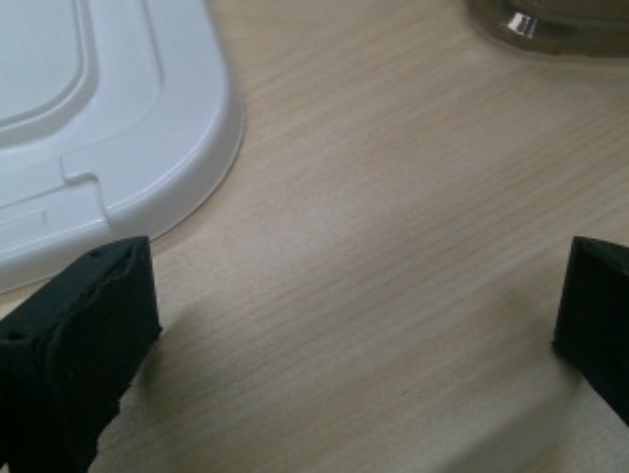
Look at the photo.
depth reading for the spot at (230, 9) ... 15.2 centimeters
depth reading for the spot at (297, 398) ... 9.7 centimeters
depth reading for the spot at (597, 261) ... 7.7 centimeters
